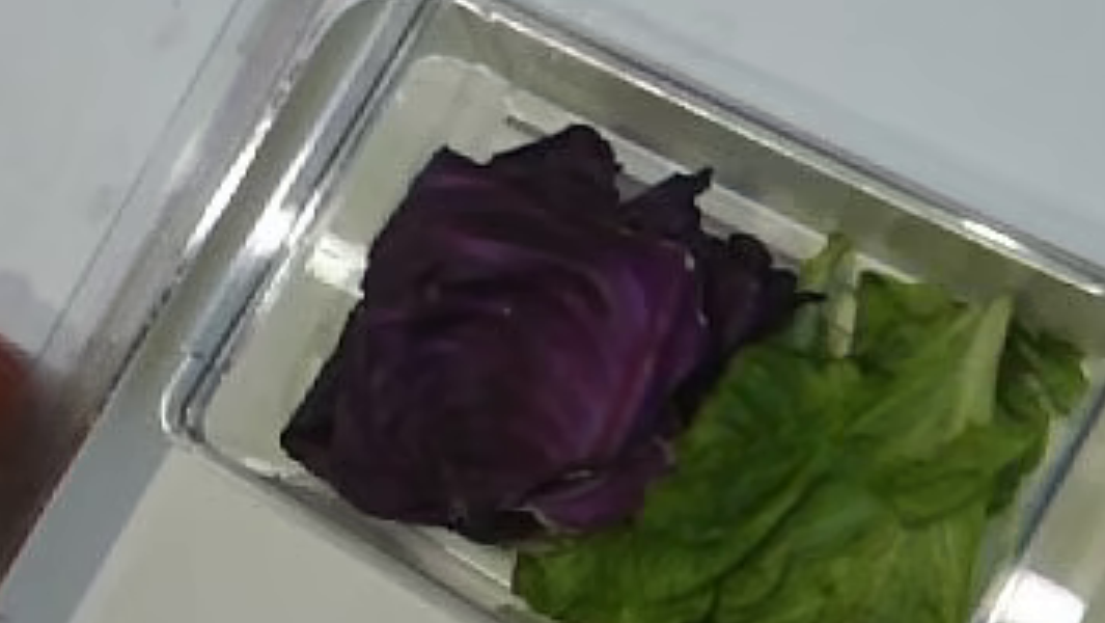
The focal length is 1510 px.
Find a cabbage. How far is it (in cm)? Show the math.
Pixel: (543, 322)
Endpoints: (390, 518), (645, 192)
Size in the image = sqrt((645 - 390)^2 + (518 - 192)^2) = 414 px
Actual size ≈ 10.2 cm
Distance = focal length * actual size / size in the image = 1510 * 10.2 / 414 = 37.2 cm
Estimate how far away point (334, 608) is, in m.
0.400
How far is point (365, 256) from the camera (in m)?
0.417
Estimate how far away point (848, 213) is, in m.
0.381
